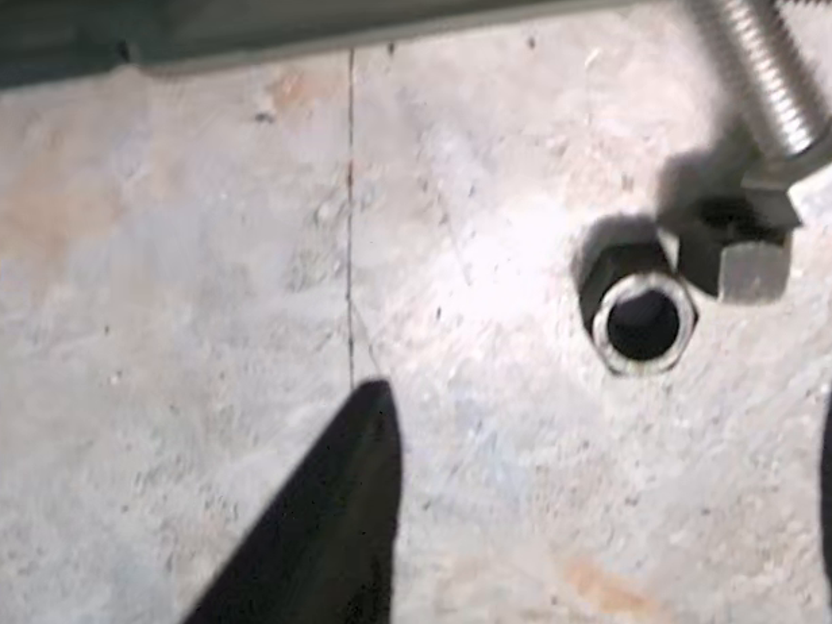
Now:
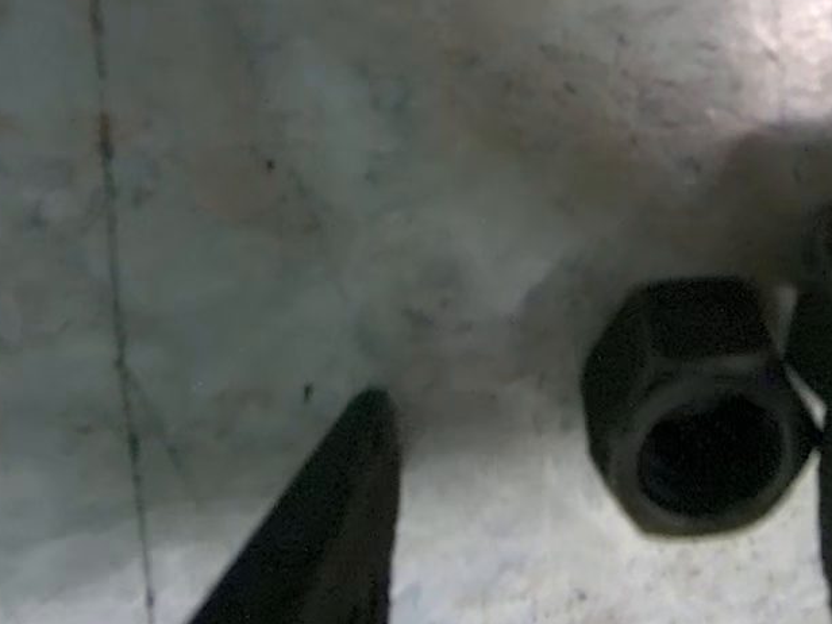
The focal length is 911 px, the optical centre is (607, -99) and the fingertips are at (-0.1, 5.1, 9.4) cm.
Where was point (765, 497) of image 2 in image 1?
[673, 349]
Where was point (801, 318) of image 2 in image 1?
[682, 249]
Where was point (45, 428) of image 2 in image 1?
[308, 336]
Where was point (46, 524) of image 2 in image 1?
[303, 395]
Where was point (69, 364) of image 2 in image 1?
[323, 297]
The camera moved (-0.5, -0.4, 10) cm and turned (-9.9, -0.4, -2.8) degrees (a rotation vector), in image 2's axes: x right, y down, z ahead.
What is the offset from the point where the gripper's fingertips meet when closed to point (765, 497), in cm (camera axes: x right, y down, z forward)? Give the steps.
Match in image 1: (673, 349)
Lens distortion: small
Without the rotation = (673, 349) rotated by (9.9, 0.4, 2.8) degrees = (658, 170)
Shift in y = 170 − 497 = -327 px
Pixels from centre = 170 − (-99) = 269 px
Depth = (focal length × move down − pixels from centre × move ahead) / shift = (911 × (-0.4) − 269 × 10) / (-327) = (-364.4 − 2690) / (-327) = -3054.4 / (-327) = 9.3 cm
Right of the camera ≈ 1.6 cm
Down from the camera ≈ 5.7 cm
From the fingertips = (right, down, depth) − fingertips = (1.6, 5.7, 9.3) − (-0.1, 5.1, 9.4) = (1.7, 0.6, -0.1) cm
Between the fingers? yes
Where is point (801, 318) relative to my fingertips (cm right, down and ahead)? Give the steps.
Match in image 1: (682, 249)
Lens distortion: small
Without the rotation = (682, 249) rotated by (9.9, 0.4, 2.8) degrees = (672, 82)
Shift in y = 82 − 318 = -236 px
Pixels from centre = 82 − (-99) = 181 px
Depth = (focal length × move down − pixels from centre × move ahead) / shift = (911 × (-0.4) − 181 × 10) / (-236) = (-364.4 − 1810) / (-236) = -2174.4 / (-236) = 9.2 cm
Right of the camera ≈ 2.0 cm
Down from the camera ≈ 3.9 cm
From the fingertips = (right, down, depth) − fingertips = (2.0, 3.9, 9.2) − (-0.1, 5.1, 9.4) = (2.1, -1.2, -0.2) cm
Between the fingers? maybe
